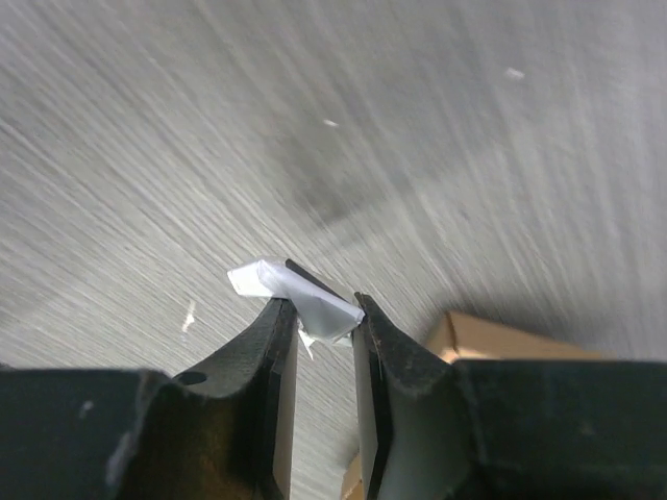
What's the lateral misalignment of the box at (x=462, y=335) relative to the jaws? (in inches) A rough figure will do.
3 to the right

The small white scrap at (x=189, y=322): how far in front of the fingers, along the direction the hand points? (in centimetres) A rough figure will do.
3

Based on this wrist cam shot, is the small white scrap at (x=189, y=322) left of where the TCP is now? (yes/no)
Yes.

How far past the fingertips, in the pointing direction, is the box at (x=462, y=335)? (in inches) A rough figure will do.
1

